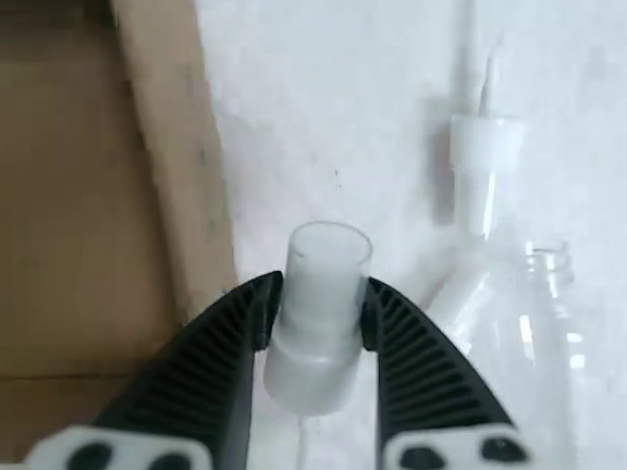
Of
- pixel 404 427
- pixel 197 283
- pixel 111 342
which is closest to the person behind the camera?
pixel 404 427

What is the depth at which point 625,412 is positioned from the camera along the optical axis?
0.193m

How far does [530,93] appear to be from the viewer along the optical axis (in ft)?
0.561

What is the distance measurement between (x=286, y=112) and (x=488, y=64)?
7.4 centimetres

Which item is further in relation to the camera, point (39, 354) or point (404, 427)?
point (39, 354)

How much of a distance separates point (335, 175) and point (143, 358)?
11.2 cm

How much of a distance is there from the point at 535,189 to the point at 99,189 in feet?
0.543

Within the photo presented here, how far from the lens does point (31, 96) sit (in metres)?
0.192

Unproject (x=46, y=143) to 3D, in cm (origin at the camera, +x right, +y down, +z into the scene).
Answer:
(-10.3, -3.5, 19.5)

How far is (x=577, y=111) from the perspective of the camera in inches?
6.70

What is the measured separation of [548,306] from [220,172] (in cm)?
13.6

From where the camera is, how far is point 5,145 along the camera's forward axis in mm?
198

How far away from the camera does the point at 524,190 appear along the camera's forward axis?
0.177m

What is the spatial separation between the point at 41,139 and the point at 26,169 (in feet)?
0.045

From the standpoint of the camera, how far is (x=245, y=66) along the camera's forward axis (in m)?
0.181

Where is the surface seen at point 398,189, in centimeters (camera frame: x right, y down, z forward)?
(3.2, -1.7, 18.5)

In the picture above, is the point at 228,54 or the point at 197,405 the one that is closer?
the point at 197,405

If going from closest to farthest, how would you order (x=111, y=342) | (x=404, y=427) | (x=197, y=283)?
(x=404, y=427) < (x=197, y=283) < (x=111, y=342)

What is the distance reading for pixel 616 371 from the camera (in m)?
0.189

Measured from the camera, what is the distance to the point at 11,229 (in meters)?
0.205

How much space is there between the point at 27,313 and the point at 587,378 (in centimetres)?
23.1

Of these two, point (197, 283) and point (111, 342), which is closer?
point (197, 283)

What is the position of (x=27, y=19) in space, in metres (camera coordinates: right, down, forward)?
(-0.104, -0.079, 0.184)
